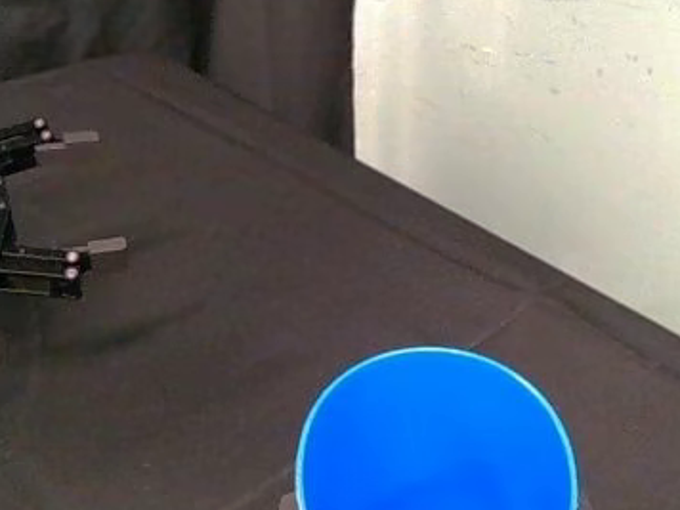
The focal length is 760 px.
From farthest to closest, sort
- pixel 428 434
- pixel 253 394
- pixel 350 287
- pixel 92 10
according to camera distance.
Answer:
pixel 92 10 → pixel 350 287 → pixel 253 394 → pixel 428 434

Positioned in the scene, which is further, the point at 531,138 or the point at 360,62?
the point at 360,62

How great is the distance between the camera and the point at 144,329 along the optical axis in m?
0.472

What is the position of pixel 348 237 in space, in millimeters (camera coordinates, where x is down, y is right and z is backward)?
(-12, 7, -553)

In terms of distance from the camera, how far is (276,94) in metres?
0.956

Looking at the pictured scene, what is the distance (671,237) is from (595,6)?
234 millimetres

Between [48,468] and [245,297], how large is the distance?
0.165 m

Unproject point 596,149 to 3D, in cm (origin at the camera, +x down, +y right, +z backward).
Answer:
(-10.8, 26.5, -77.2)

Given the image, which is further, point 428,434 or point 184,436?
point 184,436

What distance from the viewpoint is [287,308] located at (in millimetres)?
486

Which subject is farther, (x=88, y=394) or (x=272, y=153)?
(x=272, y=153)

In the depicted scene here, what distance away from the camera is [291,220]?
57.5 centimetres

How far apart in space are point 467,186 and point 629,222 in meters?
0.236

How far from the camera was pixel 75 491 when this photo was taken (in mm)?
368

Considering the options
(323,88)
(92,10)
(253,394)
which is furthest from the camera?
(323,88)

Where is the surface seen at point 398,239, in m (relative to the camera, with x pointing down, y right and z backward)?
(-0.010, 0.043, -0.550)

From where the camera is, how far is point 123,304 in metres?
0.492

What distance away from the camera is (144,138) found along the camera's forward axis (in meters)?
0.692

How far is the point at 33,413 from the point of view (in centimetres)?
41.3

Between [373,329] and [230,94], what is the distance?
391 mm

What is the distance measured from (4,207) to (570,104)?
0.582 meters

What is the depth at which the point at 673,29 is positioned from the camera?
0.664 meters

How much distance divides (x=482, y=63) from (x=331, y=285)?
457 millimetres
